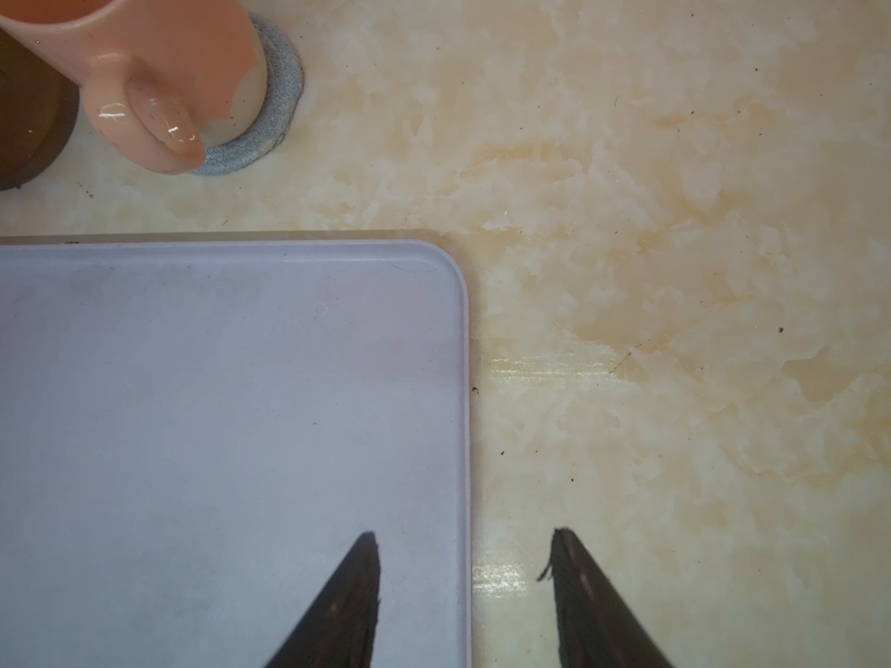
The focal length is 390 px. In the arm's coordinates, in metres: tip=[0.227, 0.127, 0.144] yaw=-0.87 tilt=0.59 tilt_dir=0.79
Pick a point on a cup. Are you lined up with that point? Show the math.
Cup: at (164, 61)
Spot straight below the gripper: (472, 454)
Offset right in the picture ≈ -0.135 m
Offset up in the picture ≈ 0.173 m
Picture right, in the arm's axes = (cos(yaw), sin(yaw)) = (cos(-0.87), sin(-0.87)) = (0.645, -0.764)
Picture up, in the arm's axes = (-sin(yaw), cos(yaw)) = (0.764, 0.645)
Move = offset right × picture right + offset up × picture up = -0.135 × (0.645, -0.764) + 0.173 × (0.764, 0.645) = (0.045, 0.215) m
Target = tip + move = (0.227, 0.127) + (0.045, 0.215) = (0.272, 0.342) m
Distance to move = √(0.045² + 0.215²) = 0.220 m
Lined up (within 0.02 m)? 0.220 ≥ 0.02, so no
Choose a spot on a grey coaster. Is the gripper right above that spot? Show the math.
Grey coaster: at (225, 157)
Spot straight below the gripper: (472, 454)
Offset right in the picture ≈ -0.153 m
Offset up in the picture ≈ 0.169 m
Picture right, in the arm's axes = (cos(yaw), sin(yaw)) = (cos(-0.87), sin(-0.87)) = (0.645, -0.764)
Picture up, in the arm's axes = (-sin(yaw), cos(yaw)) = (0.764, 0.645)
Move = offset right × picture right + offset up × picture up = -0.153 × (0.645, -0.764) + 0.169 × (0.764, 0.645) = (0.030, 0.226) m
Target = tip + move = (0.227, 0.127) + (0.030, 0.226) = (0.257, 0.353) m
Distance to move = √(0.030² + 0.226²) = 0.228 m
Lined up (within 0.02 m)? 0.228 ≥ 0.02, so no
